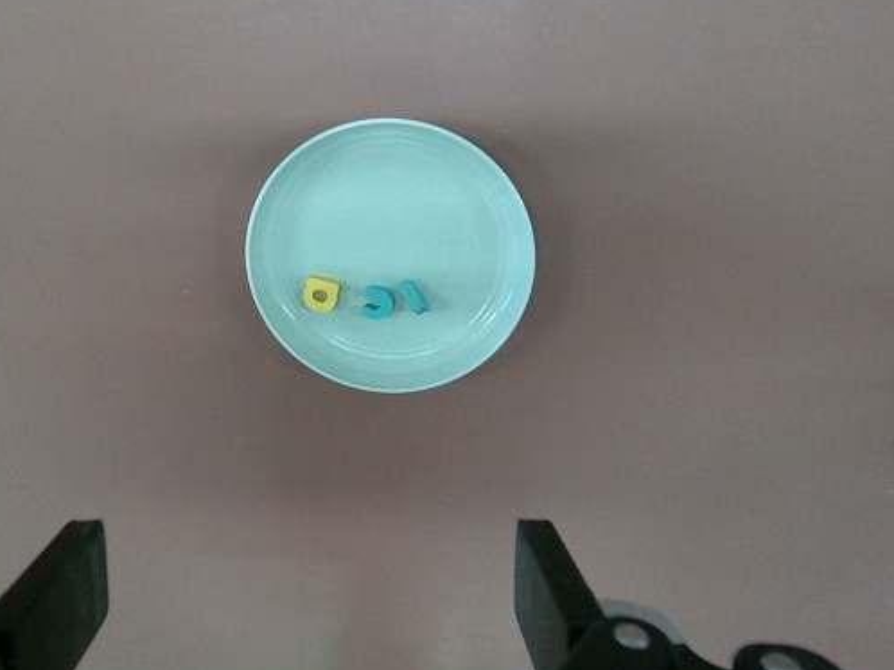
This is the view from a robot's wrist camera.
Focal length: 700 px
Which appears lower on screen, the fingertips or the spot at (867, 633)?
the spot at (867, 633)
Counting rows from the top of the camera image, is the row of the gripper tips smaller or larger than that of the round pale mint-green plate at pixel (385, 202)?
larger
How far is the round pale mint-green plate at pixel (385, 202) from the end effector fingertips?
33.9 cm
